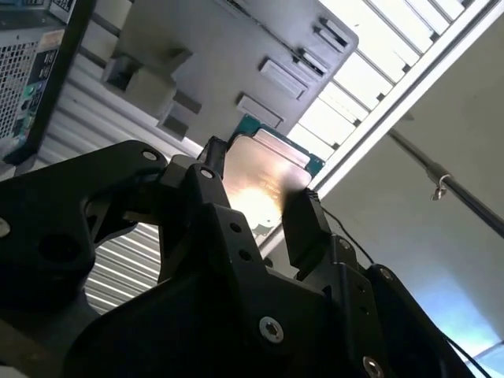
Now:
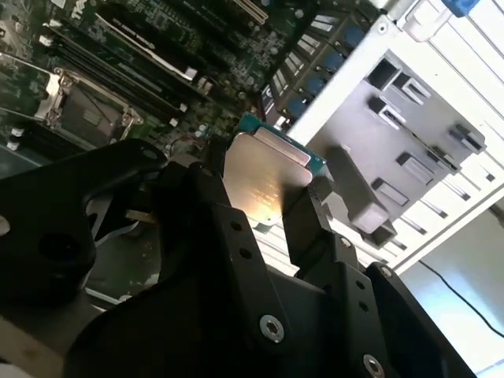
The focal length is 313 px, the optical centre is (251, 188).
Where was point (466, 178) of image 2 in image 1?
[351, 95]
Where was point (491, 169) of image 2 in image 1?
[378, 84]
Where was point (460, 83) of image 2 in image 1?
out of view
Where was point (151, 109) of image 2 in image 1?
out of view
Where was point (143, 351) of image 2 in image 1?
on the gripper
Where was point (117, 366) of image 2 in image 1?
on the gripper
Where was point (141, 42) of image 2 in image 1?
out of view
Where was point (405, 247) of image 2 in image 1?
hidden
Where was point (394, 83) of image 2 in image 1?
out of view
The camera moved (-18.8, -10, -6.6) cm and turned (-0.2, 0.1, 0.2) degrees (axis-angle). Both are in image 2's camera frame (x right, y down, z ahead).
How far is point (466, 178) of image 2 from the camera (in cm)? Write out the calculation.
Same point in image 1: (351, 95)
Lens distortion: small
With the camera's turn undone = (351, 95) rotated by (0.2, -0.1, -0.2) degrees = (350, 94)
Parallax in x = 350 - 466 = -116 px
Pixels from centre = 350 - 251 = 99 px
Depth = (focal length × move right - pixels from centre × move ahead) / parallax = (313 × (-18.8) - 99 × (-6.6)) / (-116) = (-5884.4 - (-653.4)) / (-116) = -5231 / (-116) = 45.1 cm
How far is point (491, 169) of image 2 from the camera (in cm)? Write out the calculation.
Same point in image 1: (378, 84)
Lens distortion: small
With the camera's turn undone = (378, 84) rotated by (0.2, -0.1, -0.2) degrees = (377, 82)
Parallax in x = 377 - 491 = -114 px
Pixels from centre = 377 - 251 = 126 px
Depth = (focal length × move right - pixels from centre × move ahead) / parallax = (313 × (-18.8) - 126 × (-6.6)) / (-114) = (-5884.4 - (-831.6)) / (-114) = -5052.8 / (-114) = 44.3 cm
